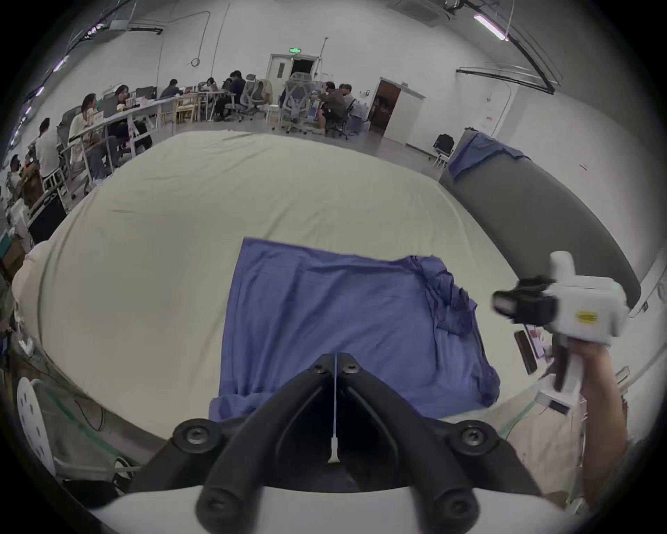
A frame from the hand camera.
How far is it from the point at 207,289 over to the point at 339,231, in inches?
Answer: 13.7 inches.
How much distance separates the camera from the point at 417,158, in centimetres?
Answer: 506.8 centimetres.
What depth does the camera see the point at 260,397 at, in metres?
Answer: 0.216 metres.
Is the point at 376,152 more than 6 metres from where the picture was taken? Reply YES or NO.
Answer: NO.
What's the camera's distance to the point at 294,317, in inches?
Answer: 12.5 inches.
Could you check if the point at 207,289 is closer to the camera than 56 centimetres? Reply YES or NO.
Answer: YES.
